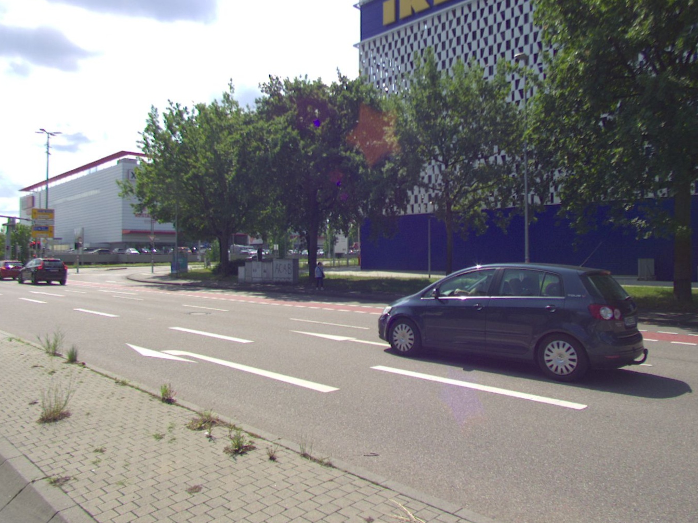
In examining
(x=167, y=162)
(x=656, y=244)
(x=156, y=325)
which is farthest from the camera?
(x=167, y=162)

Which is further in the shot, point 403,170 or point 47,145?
point 47,145

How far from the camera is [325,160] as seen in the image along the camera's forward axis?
26.6 m

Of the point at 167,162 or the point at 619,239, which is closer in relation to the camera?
the point at 619,239

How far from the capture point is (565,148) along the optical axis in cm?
2119

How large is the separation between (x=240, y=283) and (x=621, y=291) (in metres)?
31.6

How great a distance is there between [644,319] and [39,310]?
15.7 meters

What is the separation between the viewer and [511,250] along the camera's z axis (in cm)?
3798

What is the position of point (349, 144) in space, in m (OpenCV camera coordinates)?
(0.02, -6.64, 30.09)

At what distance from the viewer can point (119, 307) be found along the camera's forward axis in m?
17.3

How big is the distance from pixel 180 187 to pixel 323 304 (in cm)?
1895

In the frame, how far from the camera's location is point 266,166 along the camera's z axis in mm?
26704

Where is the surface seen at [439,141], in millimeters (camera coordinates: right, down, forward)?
(4055, -5234, 23036)

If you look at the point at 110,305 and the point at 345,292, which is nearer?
the point at 110,305

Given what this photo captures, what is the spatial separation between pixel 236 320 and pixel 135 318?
8.57ft

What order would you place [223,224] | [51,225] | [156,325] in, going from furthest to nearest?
1. [51,225]
2. [223,224]
3. [156,325]

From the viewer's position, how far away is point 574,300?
22.2 ft

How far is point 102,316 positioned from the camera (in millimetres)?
13903

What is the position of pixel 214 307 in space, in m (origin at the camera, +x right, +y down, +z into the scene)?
(-4.67, 1.53, 18.10)

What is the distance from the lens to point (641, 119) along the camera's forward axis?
14105 mm

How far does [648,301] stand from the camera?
20.4ft

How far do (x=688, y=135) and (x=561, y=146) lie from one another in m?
4.25

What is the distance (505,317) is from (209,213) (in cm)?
3548
